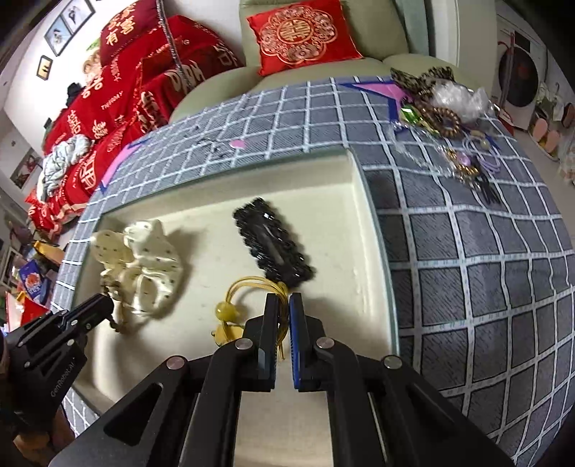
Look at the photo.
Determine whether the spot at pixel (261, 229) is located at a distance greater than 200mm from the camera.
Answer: No.
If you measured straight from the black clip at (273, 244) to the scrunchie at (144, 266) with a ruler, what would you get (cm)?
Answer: Straight line: 10.7cm.
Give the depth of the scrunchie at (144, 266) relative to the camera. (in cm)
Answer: 15.3cm.
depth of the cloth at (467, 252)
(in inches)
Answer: Around 4.5in.
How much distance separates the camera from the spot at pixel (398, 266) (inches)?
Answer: Looks like 5.0in.
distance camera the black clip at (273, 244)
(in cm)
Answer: About 14.9cm from the camera.
